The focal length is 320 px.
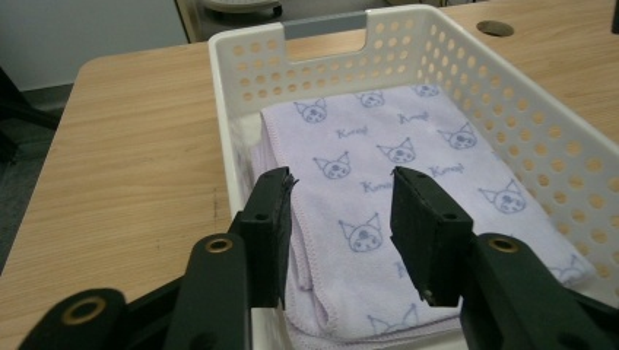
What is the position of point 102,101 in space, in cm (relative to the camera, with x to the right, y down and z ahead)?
(-22.9, -8.2, 34.7)

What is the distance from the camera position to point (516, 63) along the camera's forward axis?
1.241 feet

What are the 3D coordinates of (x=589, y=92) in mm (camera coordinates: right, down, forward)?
(301, -89, 339)

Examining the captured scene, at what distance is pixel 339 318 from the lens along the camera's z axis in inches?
6.59

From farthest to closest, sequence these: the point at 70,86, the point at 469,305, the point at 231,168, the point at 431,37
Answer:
the point at 70,86 > the point at 431,37 > the point at 231,168 > the point at 469,305

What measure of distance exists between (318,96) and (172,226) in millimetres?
188

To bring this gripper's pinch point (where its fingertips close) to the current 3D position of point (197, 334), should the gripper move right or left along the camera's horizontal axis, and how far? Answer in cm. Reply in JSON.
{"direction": "left", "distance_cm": 2.6}

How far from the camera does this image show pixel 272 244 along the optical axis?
74mm

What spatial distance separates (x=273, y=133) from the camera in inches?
10.08

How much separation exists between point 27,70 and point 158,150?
4.244ft

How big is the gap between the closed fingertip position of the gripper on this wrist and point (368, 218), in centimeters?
10.2

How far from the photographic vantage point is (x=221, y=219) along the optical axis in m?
0.244

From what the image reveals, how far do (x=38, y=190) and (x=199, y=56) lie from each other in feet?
0.763

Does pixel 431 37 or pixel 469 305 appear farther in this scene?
pixel 431 37

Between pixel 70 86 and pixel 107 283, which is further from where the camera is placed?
pixel 70 86

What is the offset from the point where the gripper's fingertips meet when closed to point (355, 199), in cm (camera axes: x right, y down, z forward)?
(2.2, 0.9, 10.6)

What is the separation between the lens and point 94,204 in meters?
0.257

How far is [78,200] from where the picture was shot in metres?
0.260

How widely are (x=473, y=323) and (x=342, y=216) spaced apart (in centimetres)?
14.2

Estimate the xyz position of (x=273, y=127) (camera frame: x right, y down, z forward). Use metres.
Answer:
(-0.030, -0.039, 0.259)

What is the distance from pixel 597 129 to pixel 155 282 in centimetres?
40.9

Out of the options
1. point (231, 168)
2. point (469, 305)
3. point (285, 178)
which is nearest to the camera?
point (469, 305)

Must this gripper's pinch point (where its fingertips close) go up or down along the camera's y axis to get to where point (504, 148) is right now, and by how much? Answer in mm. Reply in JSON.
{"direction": "up", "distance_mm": 28}

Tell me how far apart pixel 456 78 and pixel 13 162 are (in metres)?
1.447

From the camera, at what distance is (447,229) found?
0.072m

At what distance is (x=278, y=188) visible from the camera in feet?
0.293

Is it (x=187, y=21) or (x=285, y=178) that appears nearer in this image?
(x=285, y=178)
